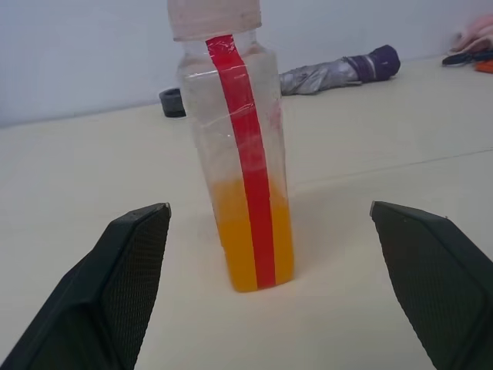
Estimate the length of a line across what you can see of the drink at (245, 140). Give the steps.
Real size: about 4.2 cm
Edge pixels: (197, 147), (283, 135)
Size in pixels = sqrt((283 - 197)^2 + (147 - 135)^2) = 87 px
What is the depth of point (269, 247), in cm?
17.4
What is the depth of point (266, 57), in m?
0.131
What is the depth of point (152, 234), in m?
0.085
